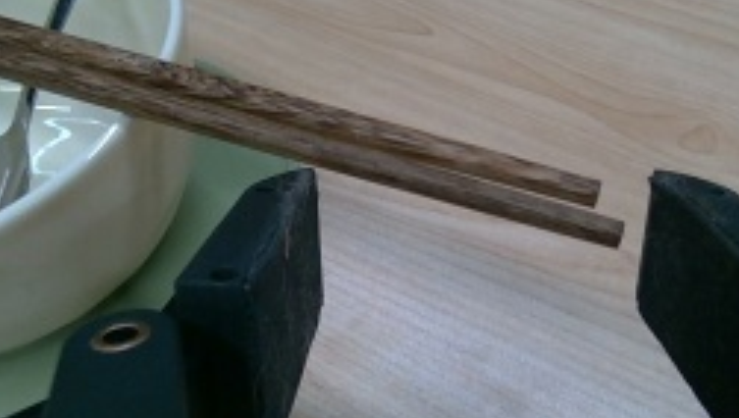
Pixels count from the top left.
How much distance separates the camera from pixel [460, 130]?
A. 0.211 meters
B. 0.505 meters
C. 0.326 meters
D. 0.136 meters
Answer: A
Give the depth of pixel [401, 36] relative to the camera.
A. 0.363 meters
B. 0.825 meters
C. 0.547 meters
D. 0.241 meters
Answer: D
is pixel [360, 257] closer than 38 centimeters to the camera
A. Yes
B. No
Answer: A
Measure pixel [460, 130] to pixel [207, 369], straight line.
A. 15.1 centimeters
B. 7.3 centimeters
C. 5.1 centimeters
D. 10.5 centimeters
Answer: A
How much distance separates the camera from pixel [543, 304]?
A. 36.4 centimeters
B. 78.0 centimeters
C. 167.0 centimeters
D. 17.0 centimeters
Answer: D
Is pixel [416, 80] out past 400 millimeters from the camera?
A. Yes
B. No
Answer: B
